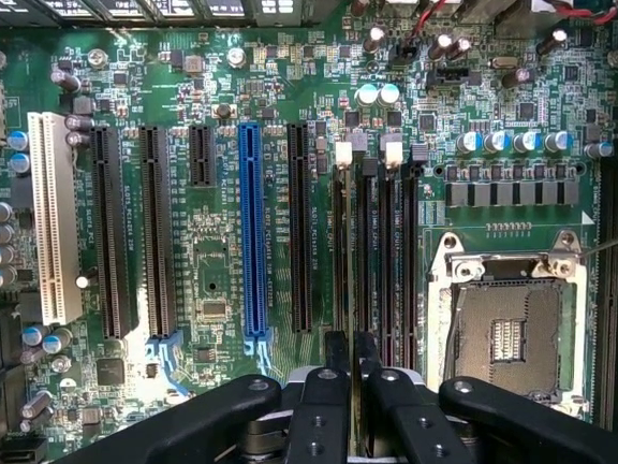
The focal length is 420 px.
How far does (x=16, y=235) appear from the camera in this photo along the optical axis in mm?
183

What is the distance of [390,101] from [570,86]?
3.39 inches

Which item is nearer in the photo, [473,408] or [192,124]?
[473,408]

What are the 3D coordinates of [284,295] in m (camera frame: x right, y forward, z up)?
(-0.011, 0.192, -0.029)

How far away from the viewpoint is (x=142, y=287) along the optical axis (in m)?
0.188

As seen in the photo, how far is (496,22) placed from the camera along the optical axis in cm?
18.1

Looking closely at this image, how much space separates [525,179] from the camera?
0.191 metres

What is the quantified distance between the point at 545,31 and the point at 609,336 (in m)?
0.144

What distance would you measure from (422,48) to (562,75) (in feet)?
0.218

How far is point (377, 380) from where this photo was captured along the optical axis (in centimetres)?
11.2

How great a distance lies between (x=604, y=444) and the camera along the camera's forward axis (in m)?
0.078

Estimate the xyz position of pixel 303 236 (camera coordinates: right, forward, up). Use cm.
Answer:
(-0.3, 18.5, -0.2)

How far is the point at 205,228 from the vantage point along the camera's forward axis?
0.188 meters

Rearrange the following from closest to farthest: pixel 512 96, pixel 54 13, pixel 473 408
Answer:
pixel 473 408, pixel 54 13, pixel 512 96

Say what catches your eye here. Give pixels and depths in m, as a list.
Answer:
- white end clips [342,153]: 0.170 m
- motherboard [215,278]: 0.190 m
- empty processor socket [506,331]: 0.195 m
- ram [349,234]: 0.186 m

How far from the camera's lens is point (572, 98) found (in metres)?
0.189

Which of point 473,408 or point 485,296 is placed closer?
point 473,408

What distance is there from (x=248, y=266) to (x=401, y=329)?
7.5cm
